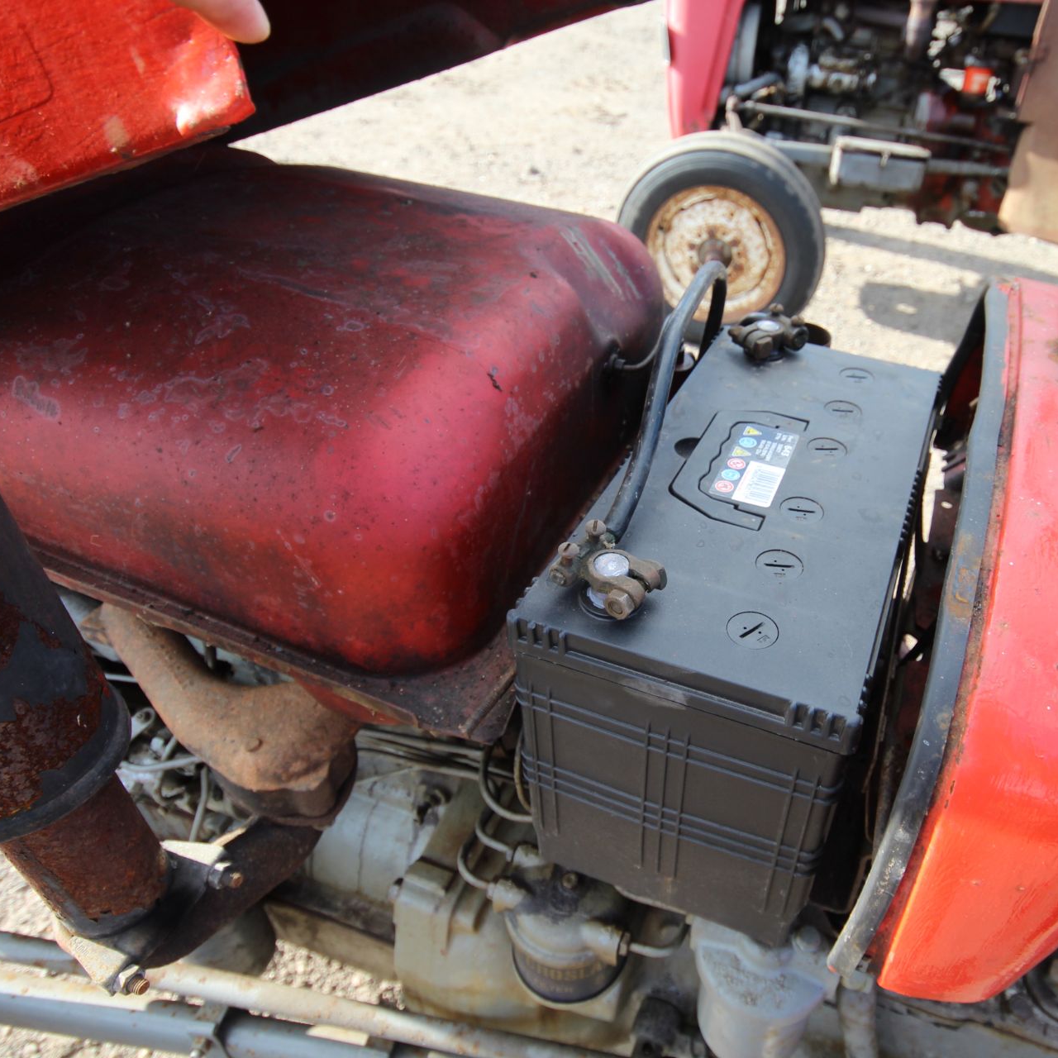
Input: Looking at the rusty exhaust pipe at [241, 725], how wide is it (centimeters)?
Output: about 7.4 centimeters
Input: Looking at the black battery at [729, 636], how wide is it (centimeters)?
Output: about 20.0 centimeters
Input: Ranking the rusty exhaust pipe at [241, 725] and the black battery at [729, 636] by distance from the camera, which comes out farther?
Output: the rusty exhaust pipe
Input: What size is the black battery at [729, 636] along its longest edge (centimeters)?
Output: about 32.4 centimeters
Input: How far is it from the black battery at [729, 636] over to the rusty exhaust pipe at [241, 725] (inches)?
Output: about 15.2 inches
